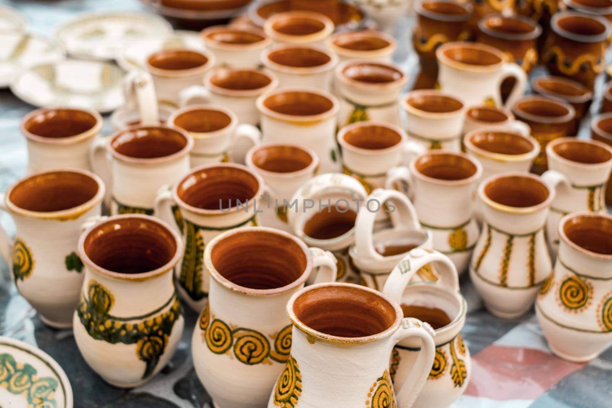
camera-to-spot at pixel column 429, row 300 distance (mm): 834
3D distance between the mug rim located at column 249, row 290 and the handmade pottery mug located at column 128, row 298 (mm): 104
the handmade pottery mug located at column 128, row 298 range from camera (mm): 788
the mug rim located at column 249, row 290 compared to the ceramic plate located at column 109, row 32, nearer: mug rim
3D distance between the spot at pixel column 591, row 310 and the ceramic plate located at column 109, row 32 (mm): 849
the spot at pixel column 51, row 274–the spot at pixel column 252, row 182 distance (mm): 178
